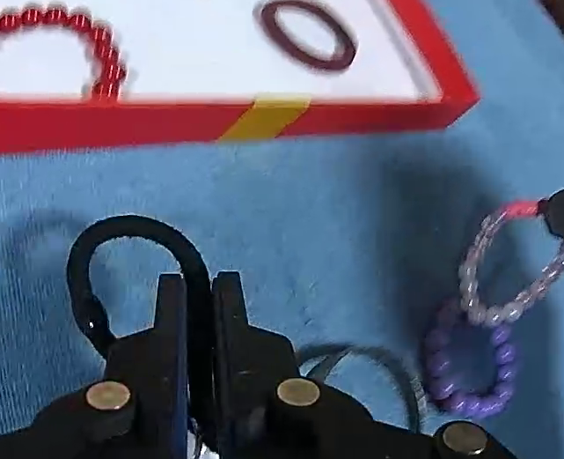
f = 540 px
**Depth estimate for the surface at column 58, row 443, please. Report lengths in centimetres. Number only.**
7.0

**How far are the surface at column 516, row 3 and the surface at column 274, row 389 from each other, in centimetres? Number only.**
56.1

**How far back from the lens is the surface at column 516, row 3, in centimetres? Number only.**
51.1

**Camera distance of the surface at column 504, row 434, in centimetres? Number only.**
22.0

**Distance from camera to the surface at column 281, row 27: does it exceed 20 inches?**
No

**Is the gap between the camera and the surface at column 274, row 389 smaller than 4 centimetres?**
No

